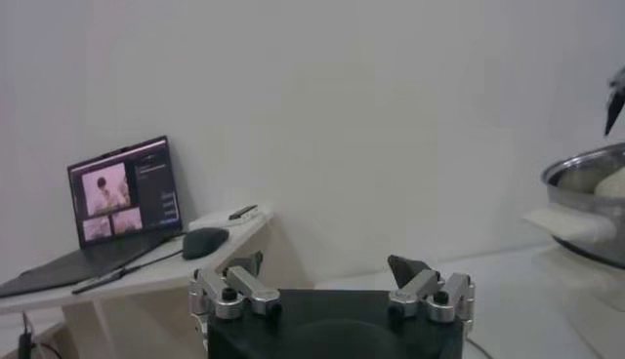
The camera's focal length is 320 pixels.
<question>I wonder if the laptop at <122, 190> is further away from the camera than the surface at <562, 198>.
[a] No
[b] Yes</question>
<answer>b</answer>
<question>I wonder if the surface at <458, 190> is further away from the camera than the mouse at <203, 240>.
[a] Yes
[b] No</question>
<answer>a</answer>
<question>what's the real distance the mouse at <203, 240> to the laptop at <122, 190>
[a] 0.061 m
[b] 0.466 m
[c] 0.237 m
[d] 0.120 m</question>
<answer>b</answer>
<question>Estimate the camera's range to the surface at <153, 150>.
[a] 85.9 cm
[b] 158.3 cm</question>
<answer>a</answer>
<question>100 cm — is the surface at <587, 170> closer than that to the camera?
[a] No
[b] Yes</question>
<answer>b</answer>
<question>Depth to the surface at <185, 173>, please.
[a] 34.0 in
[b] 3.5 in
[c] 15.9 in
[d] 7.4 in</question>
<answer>a</answer>
